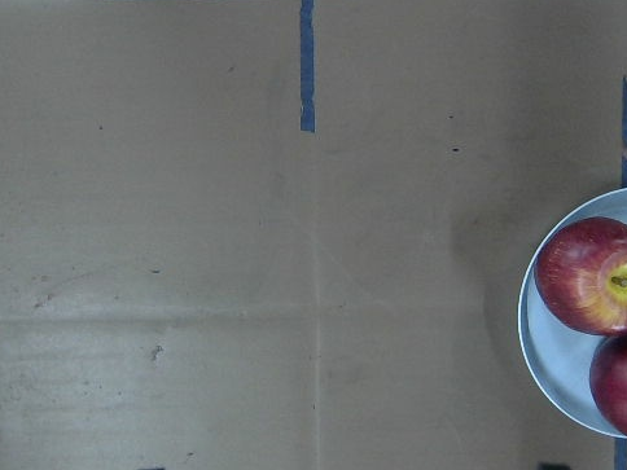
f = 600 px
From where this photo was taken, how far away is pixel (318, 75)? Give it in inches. 17.5 inches
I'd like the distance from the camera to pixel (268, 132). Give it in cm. 44.5 centimeters
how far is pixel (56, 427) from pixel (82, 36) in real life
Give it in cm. 29.2 centimeters
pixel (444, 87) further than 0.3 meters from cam yes
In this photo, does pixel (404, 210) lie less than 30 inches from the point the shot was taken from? yes
